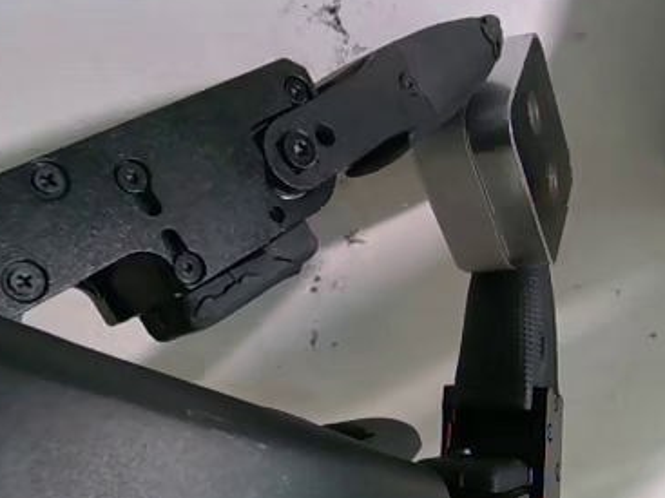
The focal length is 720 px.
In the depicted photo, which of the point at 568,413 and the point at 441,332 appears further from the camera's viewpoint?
the point at 568,413

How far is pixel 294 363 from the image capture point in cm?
24.4

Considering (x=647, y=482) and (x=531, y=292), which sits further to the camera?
(x=647, y=482)

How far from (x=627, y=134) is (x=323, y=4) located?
0.305ft

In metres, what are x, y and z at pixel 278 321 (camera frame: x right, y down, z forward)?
(-0.017, 0.024, 0.231)

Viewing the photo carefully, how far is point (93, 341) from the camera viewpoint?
0.227m

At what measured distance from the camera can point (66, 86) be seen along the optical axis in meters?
0.176

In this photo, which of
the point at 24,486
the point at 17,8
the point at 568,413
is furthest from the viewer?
the point at 568,413

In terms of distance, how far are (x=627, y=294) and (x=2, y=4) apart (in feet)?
0.659

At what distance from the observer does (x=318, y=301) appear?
0.745 ft

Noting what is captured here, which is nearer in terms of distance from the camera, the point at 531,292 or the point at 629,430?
the point at 531,292

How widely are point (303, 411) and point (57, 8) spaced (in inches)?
6.17

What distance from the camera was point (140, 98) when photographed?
179 mm

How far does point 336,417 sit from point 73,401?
21.7 centimetres

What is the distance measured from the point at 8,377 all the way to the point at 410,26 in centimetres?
14.2

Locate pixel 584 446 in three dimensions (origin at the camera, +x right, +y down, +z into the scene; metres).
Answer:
(0.109, 0.086, 0.296)

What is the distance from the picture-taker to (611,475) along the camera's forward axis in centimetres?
31.5

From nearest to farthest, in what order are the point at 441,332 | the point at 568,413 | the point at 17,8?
the point at 17,8
the point at 441,332
the point at 568,413

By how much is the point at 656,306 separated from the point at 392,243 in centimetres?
10.4

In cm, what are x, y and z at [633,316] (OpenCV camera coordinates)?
(10.8, 2.4, 24.6)

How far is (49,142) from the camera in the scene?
0.606 feet

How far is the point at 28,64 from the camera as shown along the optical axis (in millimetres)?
172

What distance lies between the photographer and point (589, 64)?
183 millimetres
